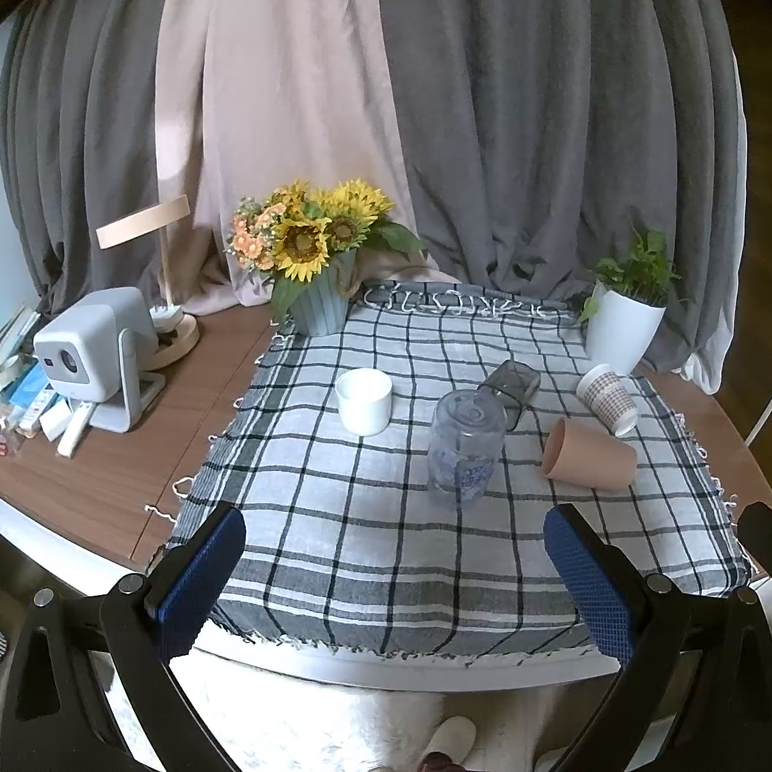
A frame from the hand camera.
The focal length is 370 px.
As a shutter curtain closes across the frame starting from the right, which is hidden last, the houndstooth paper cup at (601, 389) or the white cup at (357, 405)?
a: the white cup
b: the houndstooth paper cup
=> a
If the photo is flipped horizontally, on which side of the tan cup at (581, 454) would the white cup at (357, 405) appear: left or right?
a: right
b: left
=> a
